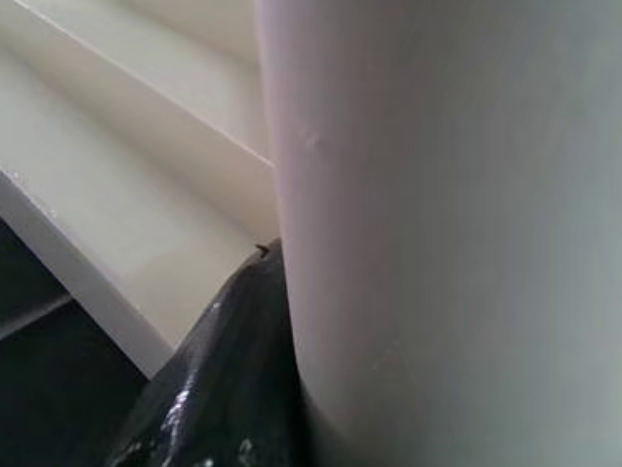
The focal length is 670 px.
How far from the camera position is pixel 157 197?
0.202 metres

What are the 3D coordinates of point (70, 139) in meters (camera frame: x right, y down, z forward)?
(-0.078, -0.031, 0.229)

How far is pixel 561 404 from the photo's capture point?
2.06 inches

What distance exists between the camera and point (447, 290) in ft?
0.164

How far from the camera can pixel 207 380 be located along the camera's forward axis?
62mm

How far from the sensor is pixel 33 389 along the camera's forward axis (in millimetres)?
170

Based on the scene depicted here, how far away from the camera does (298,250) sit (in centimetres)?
5.8

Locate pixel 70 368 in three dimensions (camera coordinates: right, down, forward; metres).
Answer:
(-0.058, 0.032, 0.175)

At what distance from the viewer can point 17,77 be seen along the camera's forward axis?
0.266 metres

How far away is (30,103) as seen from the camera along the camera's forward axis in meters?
0.249

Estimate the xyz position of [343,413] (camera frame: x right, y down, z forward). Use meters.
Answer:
(0.003, 0.015, 0.060)

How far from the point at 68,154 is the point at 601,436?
20.1cm

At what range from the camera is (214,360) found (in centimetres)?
6.4

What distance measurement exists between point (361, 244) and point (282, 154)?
0.41 inches

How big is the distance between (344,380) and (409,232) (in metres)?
0.015

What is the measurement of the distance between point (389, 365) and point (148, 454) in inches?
0.84
